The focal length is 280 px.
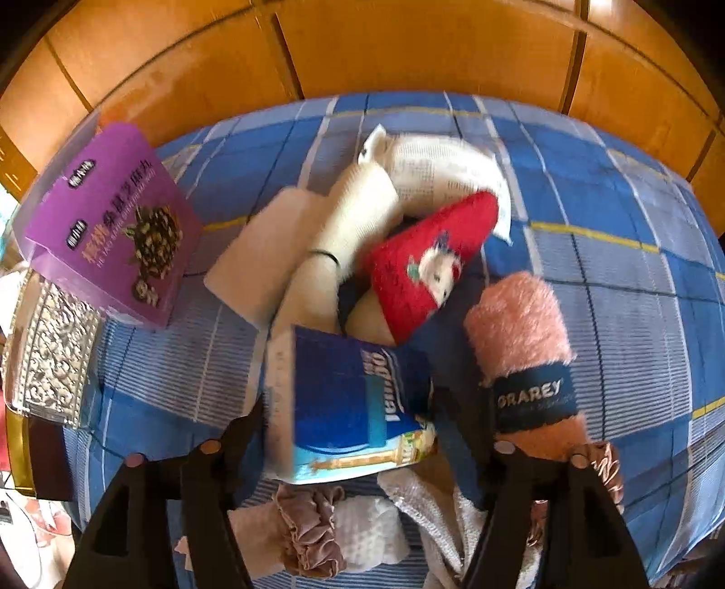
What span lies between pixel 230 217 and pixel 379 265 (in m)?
0.15

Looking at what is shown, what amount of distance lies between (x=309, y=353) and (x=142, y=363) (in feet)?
0.55

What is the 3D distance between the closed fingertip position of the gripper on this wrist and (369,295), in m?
0.05

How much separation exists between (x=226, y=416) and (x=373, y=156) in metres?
0.20

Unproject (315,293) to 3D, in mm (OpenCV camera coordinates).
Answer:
(-18, -10, 122)

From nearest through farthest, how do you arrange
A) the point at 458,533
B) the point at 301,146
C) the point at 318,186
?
the point at 458,533 → the point at 318,186 → the point at 301,146

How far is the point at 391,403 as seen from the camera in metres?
0.10

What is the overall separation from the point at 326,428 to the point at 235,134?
347 mm

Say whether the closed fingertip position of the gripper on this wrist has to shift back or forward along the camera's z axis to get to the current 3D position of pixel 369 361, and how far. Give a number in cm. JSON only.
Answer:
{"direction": "back", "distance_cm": 2.1}

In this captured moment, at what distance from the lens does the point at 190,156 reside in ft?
0.88

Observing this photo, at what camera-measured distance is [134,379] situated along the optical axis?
0.534 feet

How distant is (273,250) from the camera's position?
166 millimetres

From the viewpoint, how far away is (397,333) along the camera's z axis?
0.421 ft

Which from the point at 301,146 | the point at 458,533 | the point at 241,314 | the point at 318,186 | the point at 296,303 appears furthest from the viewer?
the point at 301,146

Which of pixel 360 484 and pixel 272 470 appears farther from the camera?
pixel 360 484

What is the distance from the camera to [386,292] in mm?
125

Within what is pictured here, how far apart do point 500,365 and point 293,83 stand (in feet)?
1.32

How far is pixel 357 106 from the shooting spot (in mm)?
249

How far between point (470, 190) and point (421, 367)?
11.4cm

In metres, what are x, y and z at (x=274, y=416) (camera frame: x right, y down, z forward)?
(-0.028, 0.034, 0.088)

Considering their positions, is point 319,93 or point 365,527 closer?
point 365,527

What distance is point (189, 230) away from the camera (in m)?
0.19

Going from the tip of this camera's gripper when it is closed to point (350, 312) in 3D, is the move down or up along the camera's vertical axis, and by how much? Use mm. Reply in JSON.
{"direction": "up", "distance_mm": 39}

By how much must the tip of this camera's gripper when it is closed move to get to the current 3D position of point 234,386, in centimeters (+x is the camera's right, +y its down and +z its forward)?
(-7.4, 0.6, 2.4)

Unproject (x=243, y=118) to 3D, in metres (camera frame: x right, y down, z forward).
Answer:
(-0.151, -0.266, 0.283)

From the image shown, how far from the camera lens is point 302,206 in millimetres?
177

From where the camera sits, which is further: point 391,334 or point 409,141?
point 409,141
